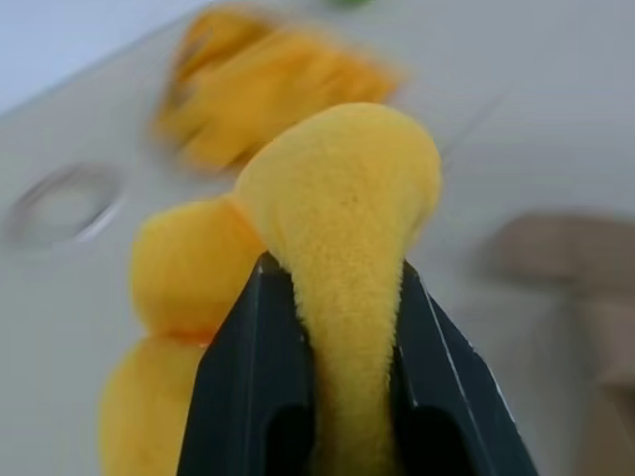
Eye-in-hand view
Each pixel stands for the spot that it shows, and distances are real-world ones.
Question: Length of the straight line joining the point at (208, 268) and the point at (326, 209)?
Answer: 4.3 cm

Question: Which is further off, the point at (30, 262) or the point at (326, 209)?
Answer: the point at (30, 262)

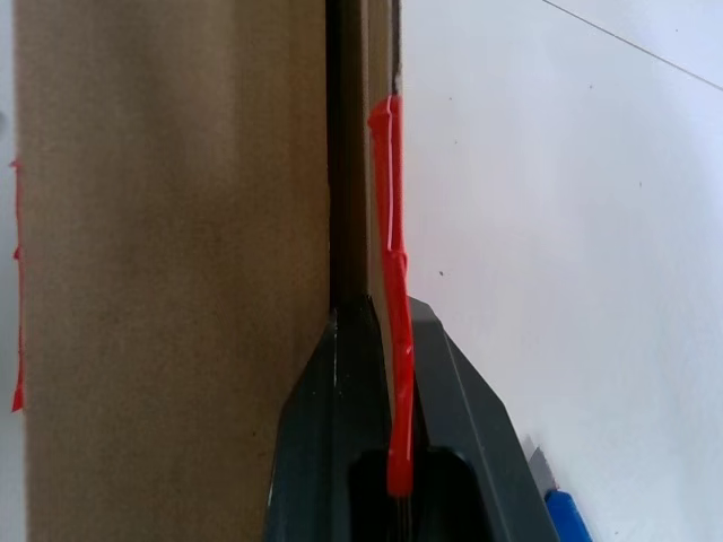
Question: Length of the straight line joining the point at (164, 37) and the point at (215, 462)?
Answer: 9.4 cm

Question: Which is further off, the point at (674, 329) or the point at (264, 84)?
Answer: the point at (674, 329)

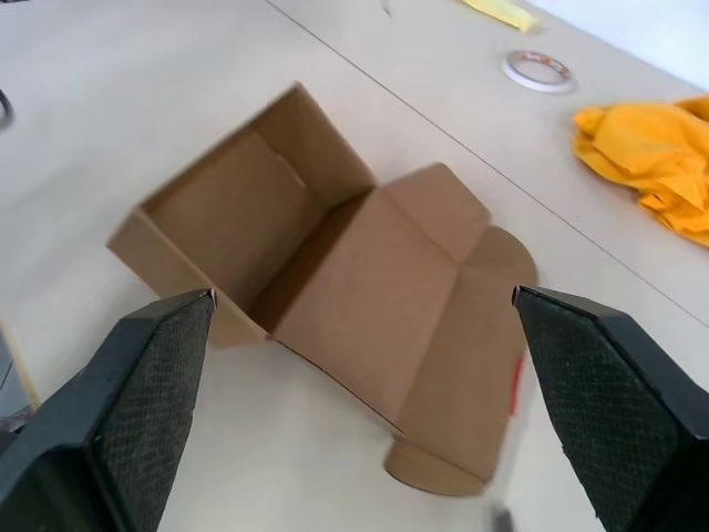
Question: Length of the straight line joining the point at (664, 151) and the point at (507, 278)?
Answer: 21.9 cm

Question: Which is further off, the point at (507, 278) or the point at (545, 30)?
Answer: the point at (545, 30)

